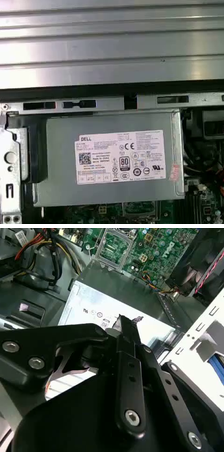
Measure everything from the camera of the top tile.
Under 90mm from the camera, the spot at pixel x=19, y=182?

No.

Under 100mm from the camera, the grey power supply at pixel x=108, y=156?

No.

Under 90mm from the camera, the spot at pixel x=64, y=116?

No.

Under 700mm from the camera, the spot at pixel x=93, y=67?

Yes.

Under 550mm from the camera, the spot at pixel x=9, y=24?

Yes.

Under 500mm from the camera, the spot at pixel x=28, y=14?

Yes.

